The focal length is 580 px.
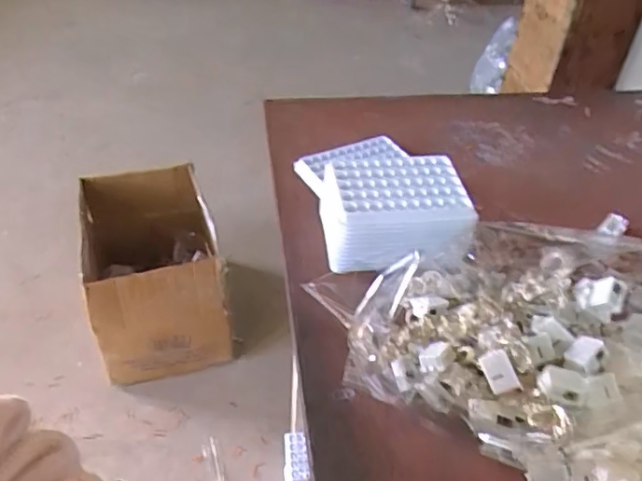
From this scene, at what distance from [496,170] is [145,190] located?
92.8 cm

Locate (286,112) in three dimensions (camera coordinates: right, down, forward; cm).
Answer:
(-4.8, -17.7, 80.3)

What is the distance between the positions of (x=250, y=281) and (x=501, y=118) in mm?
956

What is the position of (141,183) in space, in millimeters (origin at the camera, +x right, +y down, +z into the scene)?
(-434, -138, 1396)

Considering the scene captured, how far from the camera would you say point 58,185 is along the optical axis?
1.842m

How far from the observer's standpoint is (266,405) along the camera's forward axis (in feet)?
4.163

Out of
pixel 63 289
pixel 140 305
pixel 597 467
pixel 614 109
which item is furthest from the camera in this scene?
pixel 63 289

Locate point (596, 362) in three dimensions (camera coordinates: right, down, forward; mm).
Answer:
(190, 84, 401)

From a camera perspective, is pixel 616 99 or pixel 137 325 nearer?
pixel 616 99

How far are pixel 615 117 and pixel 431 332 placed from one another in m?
0.548

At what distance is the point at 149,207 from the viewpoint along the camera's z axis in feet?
4.674

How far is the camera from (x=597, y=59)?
4.623 ft

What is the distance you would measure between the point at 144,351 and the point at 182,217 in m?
0.373

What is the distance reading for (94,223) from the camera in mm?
1398

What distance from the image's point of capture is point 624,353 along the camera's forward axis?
0.445 meters

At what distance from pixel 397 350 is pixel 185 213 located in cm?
107.9

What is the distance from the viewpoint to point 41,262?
1.652 meters

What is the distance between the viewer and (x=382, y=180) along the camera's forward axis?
56.3 centimetres

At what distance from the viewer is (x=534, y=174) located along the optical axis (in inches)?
28.97

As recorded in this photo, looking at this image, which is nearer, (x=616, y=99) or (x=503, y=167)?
(x=503, y=167)

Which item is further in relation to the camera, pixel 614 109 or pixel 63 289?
pixel 63 289

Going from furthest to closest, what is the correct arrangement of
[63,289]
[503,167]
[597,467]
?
1. [63,289]
2. [503,167]
3. [597,467]

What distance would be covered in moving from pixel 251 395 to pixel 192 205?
482mm
